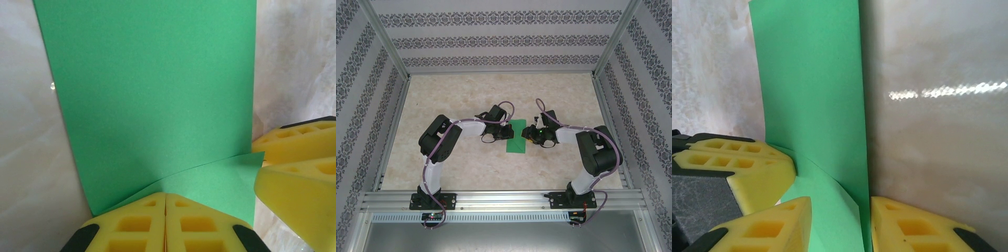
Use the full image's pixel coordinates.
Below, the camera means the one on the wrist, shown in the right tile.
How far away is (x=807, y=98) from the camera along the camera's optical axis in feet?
0.359

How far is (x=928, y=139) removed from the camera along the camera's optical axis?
0.072m

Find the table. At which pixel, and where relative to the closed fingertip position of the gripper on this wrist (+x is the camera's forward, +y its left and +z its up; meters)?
[945, 90], offset (-0.028, -0.033, 0.047)

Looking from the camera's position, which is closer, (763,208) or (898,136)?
(898,136)

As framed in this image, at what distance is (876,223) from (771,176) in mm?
64

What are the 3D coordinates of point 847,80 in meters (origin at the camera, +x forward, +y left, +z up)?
(0.088, -0.003, 0.020)

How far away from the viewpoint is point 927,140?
73 mm

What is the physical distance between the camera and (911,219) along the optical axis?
7.0cm

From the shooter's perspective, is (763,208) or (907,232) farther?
(763,208)

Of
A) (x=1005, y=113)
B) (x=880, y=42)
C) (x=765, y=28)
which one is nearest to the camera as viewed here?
(x=1005, y=113)

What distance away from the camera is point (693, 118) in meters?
0.315

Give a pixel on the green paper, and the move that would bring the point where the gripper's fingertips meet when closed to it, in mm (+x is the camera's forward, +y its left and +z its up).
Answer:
(813, 94), offset (12, 14, 52)

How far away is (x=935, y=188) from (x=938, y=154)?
1.3 centimetres

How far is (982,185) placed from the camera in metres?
0.064

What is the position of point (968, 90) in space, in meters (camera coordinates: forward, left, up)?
(0.061, -0.038, 0.011)

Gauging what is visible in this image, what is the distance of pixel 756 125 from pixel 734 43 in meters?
0.066

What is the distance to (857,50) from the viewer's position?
0.267 feet

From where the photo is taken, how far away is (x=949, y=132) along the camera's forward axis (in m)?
0.067

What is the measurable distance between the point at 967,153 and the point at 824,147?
65 mm
